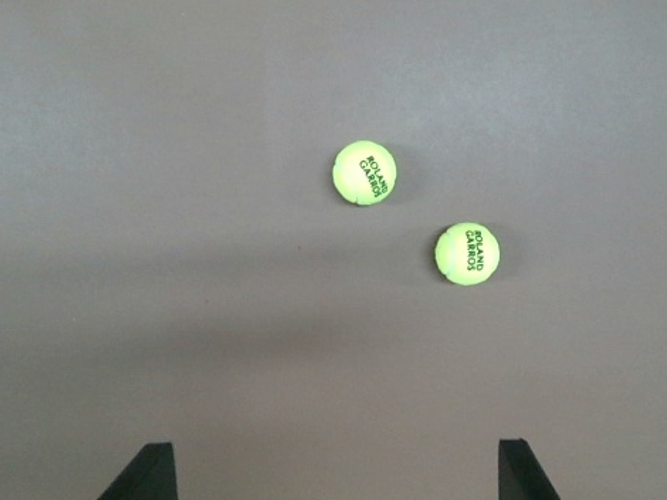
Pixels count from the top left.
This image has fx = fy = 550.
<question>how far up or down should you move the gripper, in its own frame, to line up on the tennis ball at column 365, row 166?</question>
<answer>up 99 mm</answer>
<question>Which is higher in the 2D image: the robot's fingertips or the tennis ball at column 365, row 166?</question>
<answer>the tennis ball at column 365, row 166</answer>
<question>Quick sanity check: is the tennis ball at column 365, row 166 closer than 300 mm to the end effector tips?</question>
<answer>no</answer>
